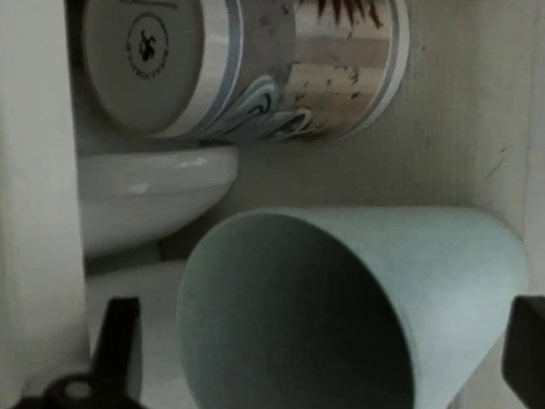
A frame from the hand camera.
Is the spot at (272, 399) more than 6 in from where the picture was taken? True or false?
true
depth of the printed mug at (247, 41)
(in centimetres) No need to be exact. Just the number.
23
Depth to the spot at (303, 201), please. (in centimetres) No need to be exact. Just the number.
35
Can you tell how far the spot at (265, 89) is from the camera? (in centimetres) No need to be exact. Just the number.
25
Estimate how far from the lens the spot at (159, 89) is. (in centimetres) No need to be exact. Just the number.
24
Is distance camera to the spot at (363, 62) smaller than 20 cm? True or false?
false
